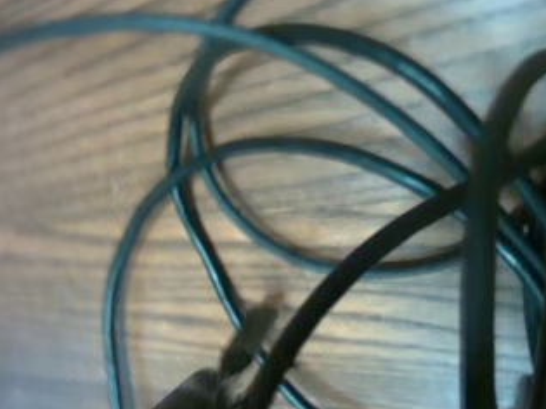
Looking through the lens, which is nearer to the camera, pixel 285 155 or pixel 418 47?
pixel 418 47

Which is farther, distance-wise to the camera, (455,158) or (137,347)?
(137,347)

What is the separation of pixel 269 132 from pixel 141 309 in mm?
97

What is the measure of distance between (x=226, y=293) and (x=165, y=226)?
33 mm

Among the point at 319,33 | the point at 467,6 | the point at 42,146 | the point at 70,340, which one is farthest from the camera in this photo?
the point at 70,340

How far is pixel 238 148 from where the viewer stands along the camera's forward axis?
18.5cm

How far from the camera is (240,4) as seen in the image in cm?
17.1

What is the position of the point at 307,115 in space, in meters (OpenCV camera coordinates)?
(0.011, -0.027, 0.170)

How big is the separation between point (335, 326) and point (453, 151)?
73 millimetres

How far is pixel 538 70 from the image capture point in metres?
0.13

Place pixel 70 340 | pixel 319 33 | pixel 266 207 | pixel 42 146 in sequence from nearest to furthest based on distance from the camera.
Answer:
1. pixel 319 33
2. pixel 266 207
3. pixel 42 146
4. pixel 70 340

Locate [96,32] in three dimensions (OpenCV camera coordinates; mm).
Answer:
(-58, -59, 203)

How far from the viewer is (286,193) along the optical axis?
0.598 feet

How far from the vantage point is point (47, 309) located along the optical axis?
26.5 centimetres

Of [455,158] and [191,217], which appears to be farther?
[191,217]

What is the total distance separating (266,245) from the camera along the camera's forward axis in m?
0.19

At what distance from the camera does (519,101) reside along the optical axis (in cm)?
12.9

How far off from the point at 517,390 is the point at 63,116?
0.18 m

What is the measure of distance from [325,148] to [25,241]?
0.495 feet

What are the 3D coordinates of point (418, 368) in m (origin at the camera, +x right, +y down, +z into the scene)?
(0.046, 0.052, 0.175)

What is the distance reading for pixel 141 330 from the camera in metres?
0.24

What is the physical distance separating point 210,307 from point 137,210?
4.4 cm

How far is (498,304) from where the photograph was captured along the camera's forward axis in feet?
0.50
